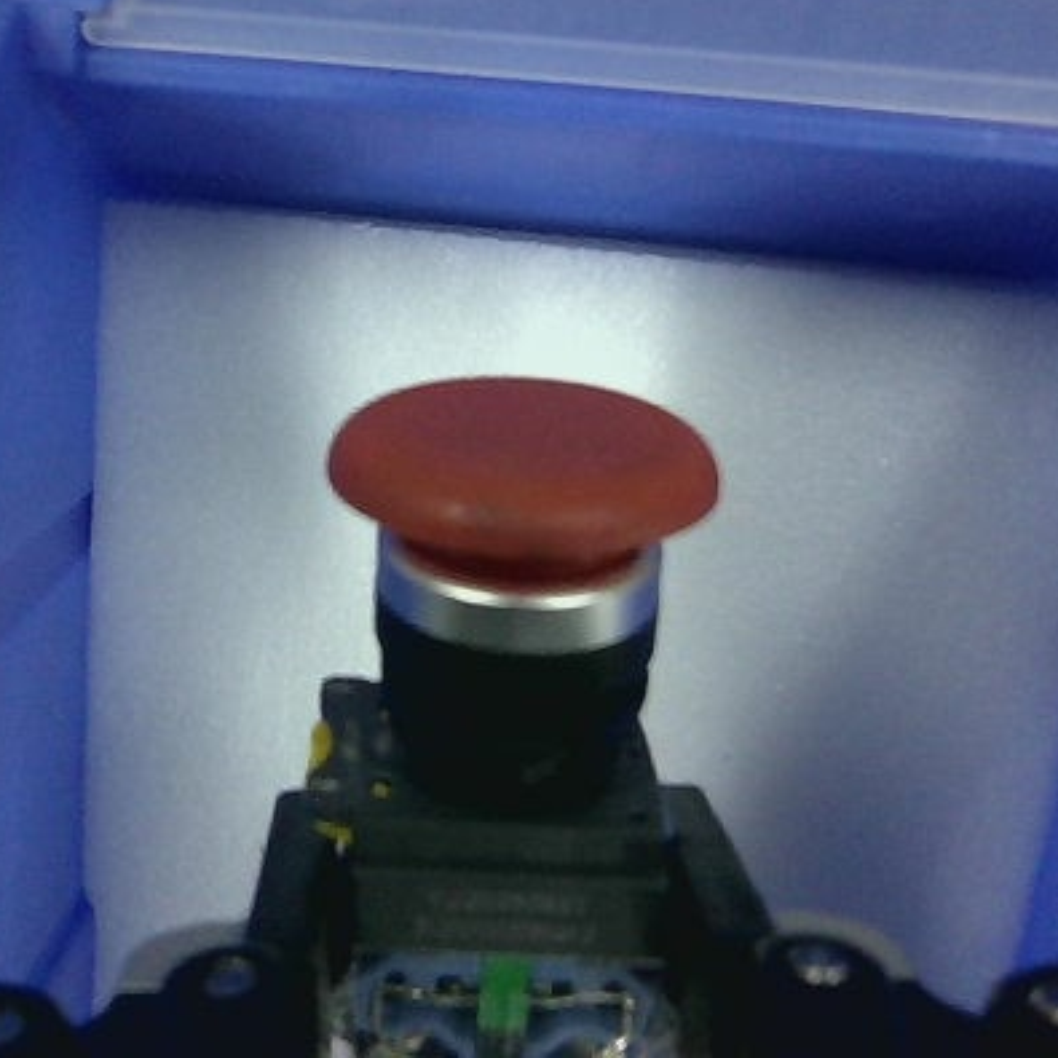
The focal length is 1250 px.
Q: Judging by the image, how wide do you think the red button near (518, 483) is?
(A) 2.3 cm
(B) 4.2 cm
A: (B)
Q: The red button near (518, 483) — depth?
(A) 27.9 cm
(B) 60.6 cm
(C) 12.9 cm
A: (C)
